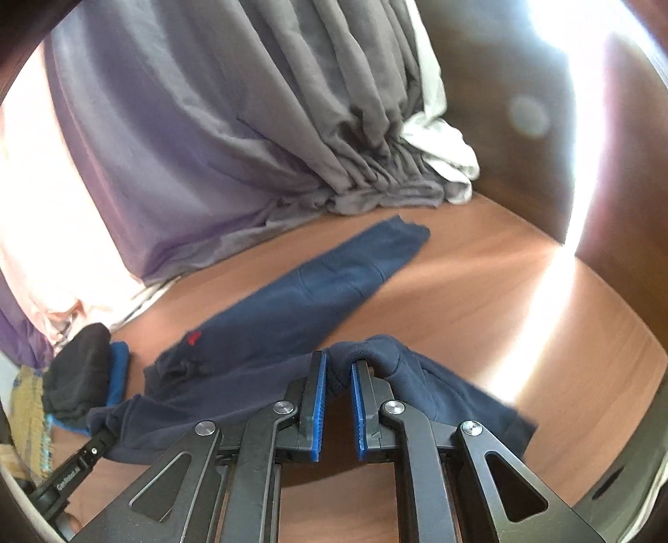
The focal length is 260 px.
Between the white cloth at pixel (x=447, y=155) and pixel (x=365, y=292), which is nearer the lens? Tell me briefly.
Going with pixel (x=365, y=292).

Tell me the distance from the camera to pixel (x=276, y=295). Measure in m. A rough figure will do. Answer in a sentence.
Pixel (x=276, y=295) sits about 0.32 metres away.

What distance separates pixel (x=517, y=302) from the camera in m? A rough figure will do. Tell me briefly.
Roughly 0.26 metres.

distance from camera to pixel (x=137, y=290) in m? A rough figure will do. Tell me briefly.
Approximately 0.46 metres.

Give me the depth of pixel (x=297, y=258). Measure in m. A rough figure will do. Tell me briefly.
Maybe 0.44 metres.

